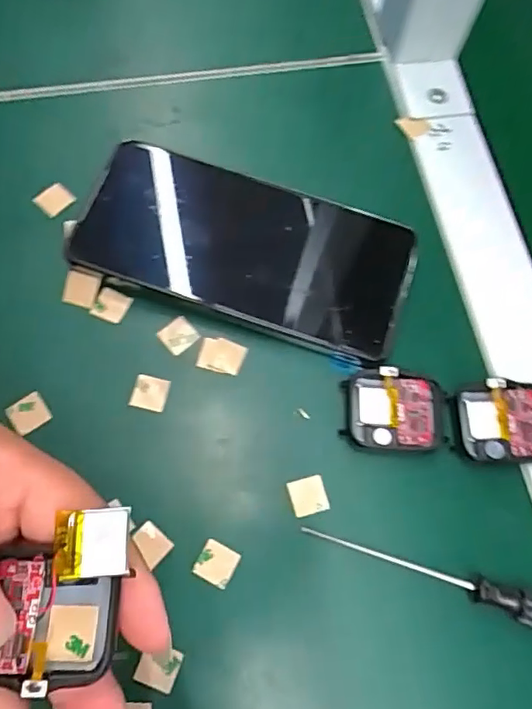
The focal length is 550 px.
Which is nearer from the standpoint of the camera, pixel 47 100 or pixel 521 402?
pixel 521 402

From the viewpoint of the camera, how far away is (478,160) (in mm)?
327

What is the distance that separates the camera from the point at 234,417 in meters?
0.255

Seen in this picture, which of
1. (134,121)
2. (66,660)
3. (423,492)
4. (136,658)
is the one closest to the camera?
(66,660)

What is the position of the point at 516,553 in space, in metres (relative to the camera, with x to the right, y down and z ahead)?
(0.110, 0.087, 0.242)

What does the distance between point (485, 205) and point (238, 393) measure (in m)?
0.210

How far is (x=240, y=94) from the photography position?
31.9 centimetres

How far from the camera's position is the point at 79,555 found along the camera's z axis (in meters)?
0.161

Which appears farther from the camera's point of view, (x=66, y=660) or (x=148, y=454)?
(x=148, y=454)

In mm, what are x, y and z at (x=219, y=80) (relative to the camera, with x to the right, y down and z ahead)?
(-27, -159, 320)

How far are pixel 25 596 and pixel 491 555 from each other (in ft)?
0.614

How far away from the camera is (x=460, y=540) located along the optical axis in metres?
0.242

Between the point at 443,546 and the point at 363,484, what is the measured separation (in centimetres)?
4.3

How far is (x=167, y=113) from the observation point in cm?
31.2

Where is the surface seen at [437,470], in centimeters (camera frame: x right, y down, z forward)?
(7.7, 5.2, 24.9)

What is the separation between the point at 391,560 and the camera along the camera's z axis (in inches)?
9.26

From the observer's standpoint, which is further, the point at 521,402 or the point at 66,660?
the point at 521,402

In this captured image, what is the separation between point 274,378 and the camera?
0.862ft

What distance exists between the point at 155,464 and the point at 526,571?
0.169 metres

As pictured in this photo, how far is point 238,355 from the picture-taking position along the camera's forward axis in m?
0.265

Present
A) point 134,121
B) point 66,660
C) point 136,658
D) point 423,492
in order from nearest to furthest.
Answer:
point 66,660 → point 136,658 → point 423,492 → point 134,121

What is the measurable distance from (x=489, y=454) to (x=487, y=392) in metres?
0.030

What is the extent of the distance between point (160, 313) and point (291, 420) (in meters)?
0.083
